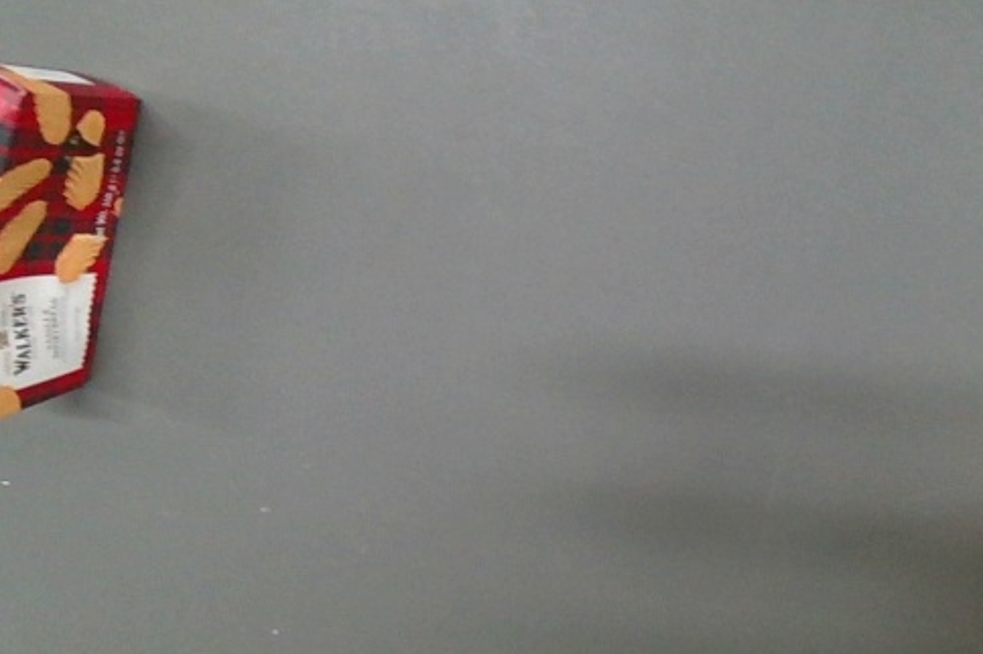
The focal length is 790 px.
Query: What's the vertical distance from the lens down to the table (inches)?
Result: 20.9
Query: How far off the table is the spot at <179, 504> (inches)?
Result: 0.0
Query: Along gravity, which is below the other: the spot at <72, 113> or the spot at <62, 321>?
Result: spot at <62, 321>
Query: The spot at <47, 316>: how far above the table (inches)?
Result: 1.8
